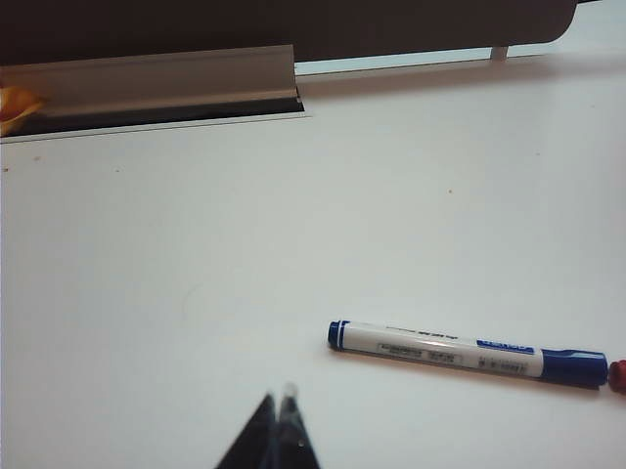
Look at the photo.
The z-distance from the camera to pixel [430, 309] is 277 millimetres.
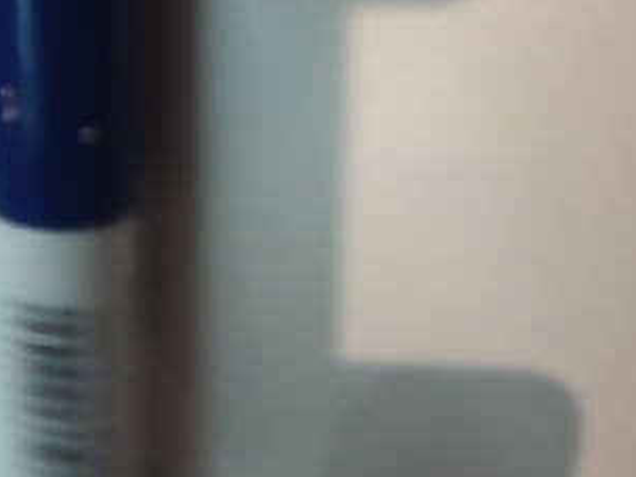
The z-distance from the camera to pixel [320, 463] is 114 millimetres.
